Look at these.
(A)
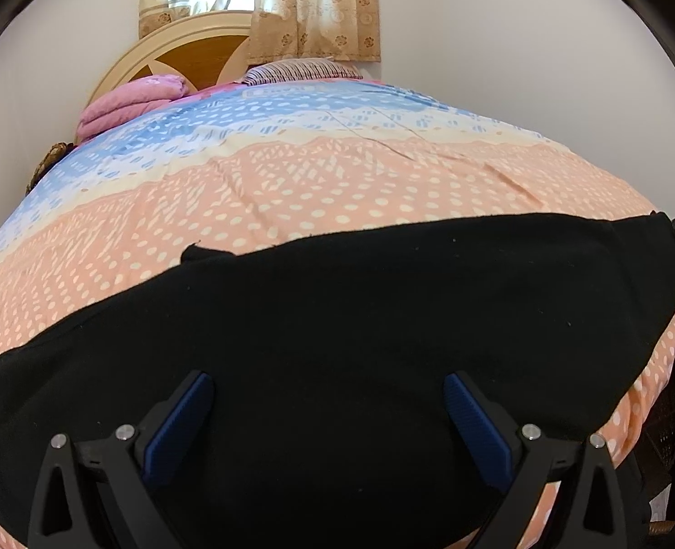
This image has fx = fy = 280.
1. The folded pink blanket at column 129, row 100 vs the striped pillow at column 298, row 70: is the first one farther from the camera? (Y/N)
N
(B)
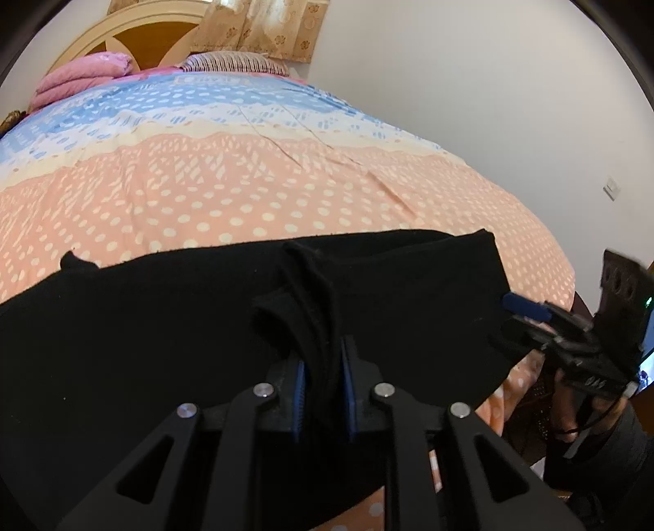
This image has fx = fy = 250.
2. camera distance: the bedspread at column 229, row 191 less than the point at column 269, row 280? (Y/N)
N
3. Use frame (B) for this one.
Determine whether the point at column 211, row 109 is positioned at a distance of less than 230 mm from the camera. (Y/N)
N
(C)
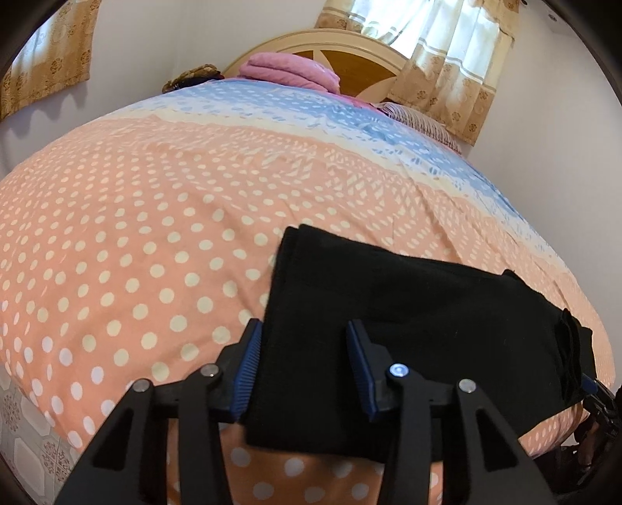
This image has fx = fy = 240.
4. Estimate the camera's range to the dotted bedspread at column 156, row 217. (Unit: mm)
155 mm
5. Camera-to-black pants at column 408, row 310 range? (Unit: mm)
134 mm
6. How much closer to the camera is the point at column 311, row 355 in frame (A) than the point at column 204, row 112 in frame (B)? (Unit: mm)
252 mm
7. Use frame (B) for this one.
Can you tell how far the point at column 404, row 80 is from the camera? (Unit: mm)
1206 mm
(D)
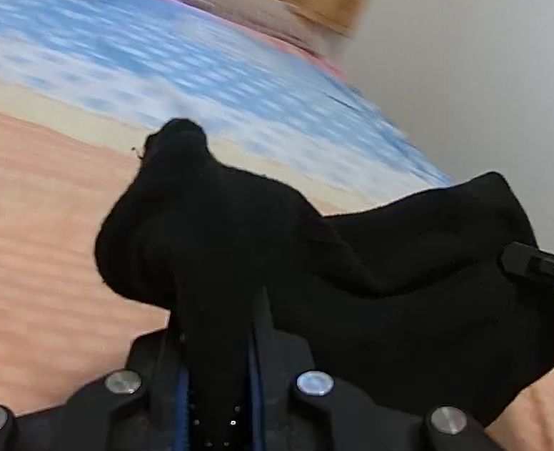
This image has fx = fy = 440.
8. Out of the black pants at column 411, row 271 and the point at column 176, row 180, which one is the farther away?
the black pants at column 411, row 271
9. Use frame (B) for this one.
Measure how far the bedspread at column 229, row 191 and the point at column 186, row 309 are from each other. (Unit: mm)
133 mm
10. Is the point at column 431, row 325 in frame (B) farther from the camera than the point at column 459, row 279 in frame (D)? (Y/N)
N
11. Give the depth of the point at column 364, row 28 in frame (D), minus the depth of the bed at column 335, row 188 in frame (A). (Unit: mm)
1814 mm
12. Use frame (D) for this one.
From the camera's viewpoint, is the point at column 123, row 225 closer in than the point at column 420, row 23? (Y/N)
Y
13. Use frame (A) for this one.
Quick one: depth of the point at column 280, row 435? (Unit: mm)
87 mm
